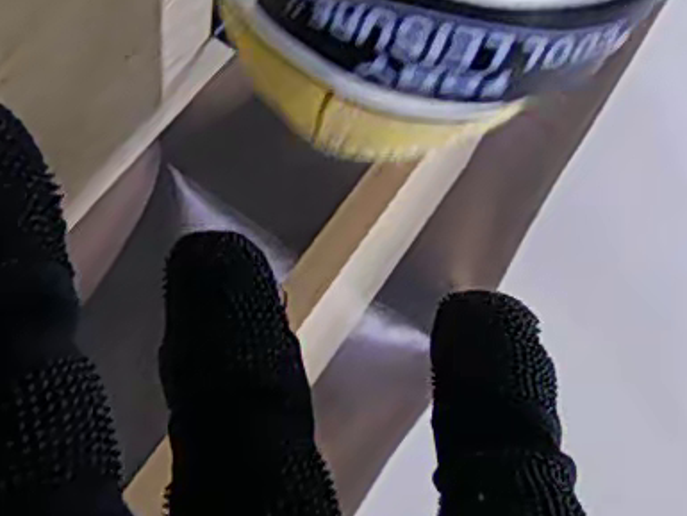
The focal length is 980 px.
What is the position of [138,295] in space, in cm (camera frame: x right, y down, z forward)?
(-11.3, 2.0, 52.7)

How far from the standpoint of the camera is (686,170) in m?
0.60

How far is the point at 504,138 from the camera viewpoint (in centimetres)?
59.7

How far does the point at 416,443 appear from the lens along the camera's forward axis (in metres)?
0.51

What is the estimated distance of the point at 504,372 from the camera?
12.8cm

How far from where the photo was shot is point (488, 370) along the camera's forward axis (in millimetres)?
128

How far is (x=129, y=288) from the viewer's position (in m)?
0.53

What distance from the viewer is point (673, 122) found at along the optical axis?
621 mm

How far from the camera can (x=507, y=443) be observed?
0.402 ft

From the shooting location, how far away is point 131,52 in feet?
1.54

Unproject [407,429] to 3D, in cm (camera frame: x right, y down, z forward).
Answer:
(3.1, 8.7, 51.0)

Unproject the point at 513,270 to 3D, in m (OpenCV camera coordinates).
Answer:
(0.092, 0.006, 0.553)
